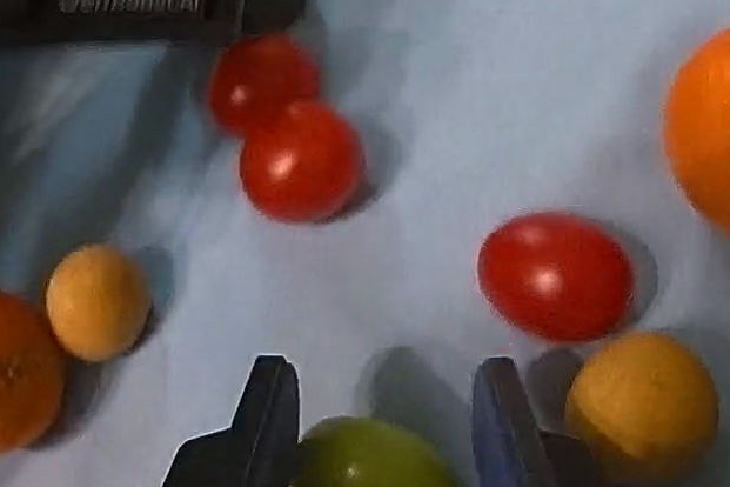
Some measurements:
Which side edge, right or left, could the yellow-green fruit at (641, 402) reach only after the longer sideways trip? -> left
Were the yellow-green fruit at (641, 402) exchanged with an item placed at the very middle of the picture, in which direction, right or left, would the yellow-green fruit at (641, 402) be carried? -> left
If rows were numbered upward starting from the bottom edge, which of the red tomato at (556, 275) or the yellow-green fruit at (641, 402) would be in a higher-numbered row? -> the red tomato
